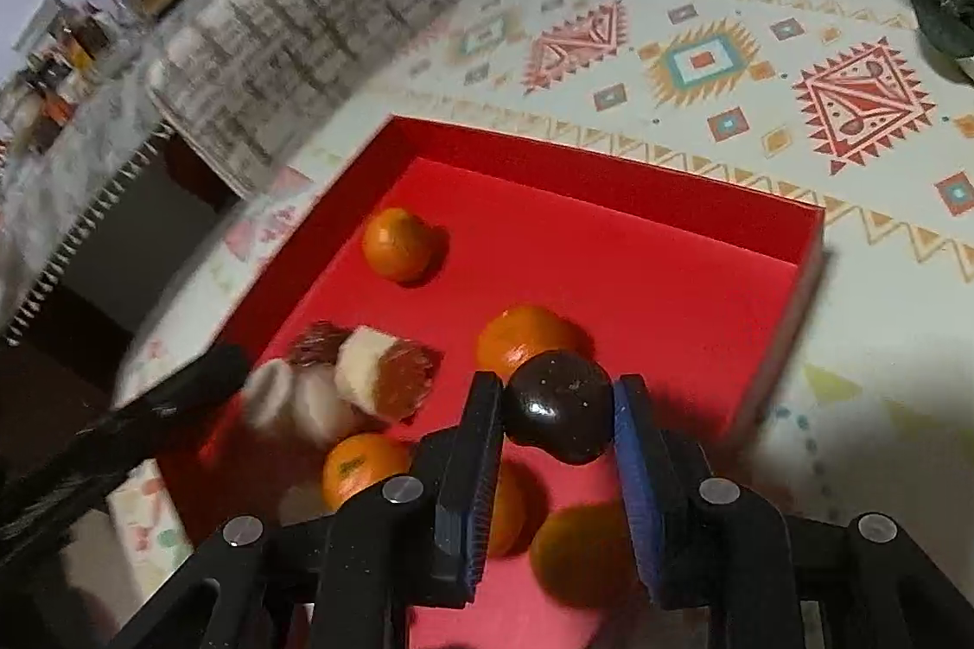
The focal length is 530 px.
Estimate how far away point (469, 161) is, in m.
0.271
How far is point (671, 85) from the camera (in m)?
0.267
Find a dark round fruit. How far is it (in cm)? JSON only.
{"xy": [559, 407], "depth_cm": 11.9}
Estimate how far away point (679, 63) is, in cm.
27.7
